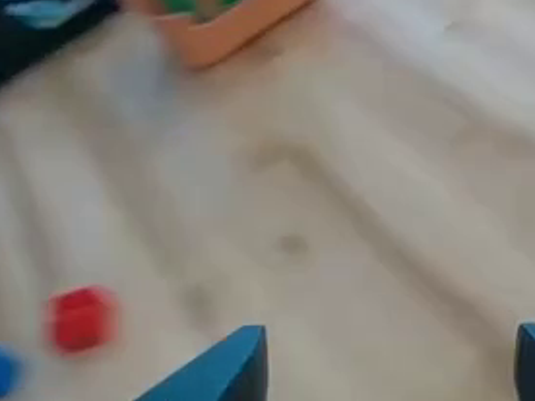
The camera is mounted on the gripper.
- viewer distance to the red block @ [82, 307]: 37.8 cm.
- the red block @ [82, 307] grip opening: 3.5 cm.
